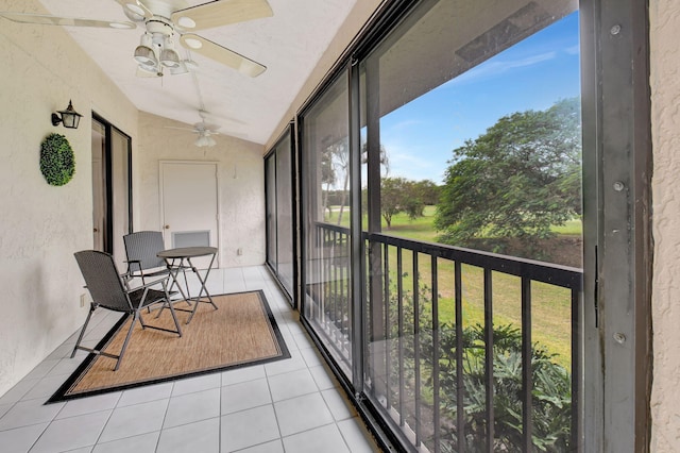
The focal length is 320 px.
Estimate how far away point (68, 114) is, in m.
2.639
